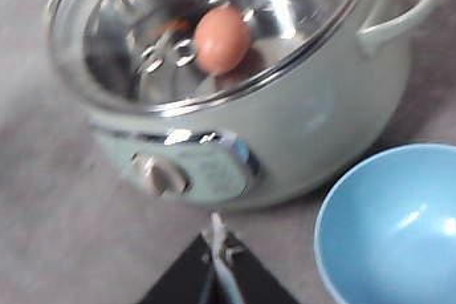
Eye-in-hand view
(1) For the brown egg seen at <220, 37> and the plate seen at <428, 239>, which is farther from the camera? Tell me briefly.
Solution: The brown egg is more distant.
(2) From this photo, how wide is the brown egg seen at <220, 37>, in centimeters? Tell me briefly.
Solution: Just about 4 cm.
